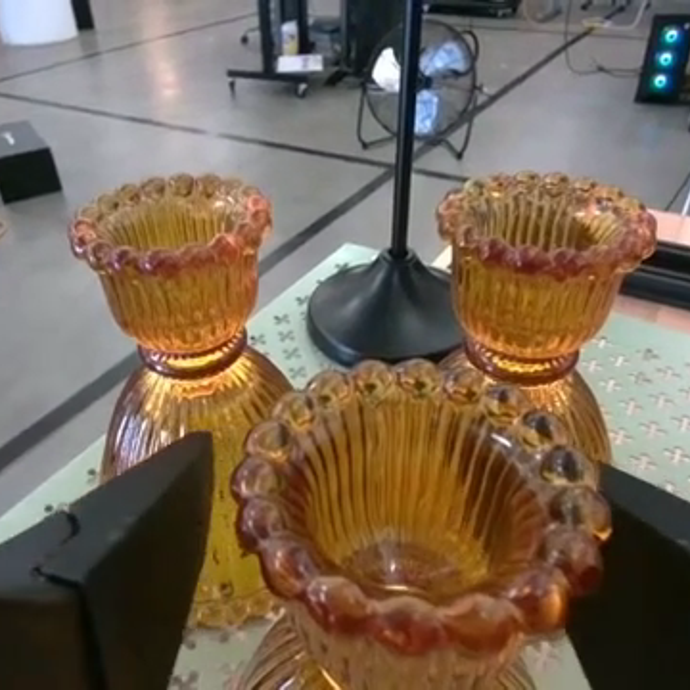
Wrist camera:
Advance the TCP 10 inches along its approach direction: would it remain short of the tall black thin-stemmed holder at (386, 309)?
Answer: Nope
